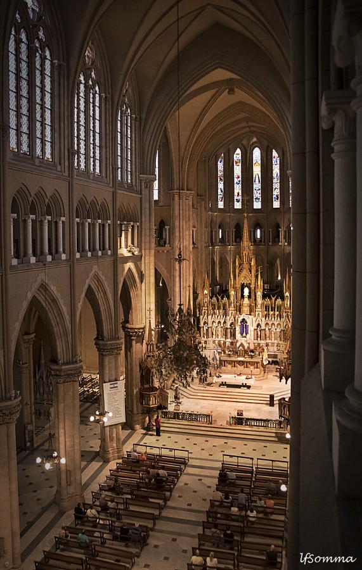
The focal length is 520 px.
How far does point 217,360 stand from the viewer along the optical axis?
33.2 metres

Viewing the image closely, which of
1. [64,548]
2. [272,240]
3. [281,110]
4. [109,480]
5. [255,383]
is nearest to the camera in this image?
[64,548]

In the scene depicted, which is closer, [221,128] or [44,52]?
[44,52]

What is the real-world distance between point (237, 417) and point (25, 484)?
33.8ft

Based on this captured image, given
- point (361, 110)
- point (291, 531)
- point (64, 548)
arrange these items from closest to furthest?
point (361, 110)
point (291, 531)
point (64, 548)

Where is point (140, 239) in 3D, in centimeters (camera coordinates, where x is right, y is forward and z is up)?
(-210, 2697, 235)

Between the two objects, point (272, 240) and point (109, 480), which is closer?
point (109, 480)

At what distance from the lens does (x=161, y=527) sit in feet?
53.6

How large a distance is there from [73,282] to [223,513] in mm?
9194

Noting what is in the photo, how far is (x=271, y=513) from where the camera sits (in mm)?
16312

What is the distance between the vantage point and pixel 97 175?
21578 millimetres

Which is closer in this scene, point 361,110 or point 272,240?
point 361,110

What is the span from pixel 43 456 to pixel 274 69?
2062 cm

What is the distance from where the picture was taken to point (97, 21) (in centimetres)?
1861

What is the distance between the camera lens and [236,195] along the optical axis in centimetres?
4869

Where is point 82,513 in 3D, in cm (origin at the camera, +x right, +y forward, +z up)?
(-308, 1634, -717)

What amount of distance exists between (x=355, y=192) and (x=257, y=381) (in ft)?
91.1

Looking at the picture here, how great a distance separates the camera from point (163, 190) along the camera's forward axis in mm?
35594

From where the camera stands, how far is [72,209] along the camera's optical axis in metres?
18.6

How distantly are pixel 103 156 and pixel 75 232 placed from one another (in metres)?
4.64

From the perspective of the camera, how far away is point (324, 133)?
627 cm

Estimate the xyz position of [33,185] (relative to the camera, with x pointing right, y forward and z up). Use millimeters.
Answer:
(-4606, 16234, 3113)

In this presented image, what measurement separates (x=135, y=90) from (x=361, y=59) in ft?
79.9
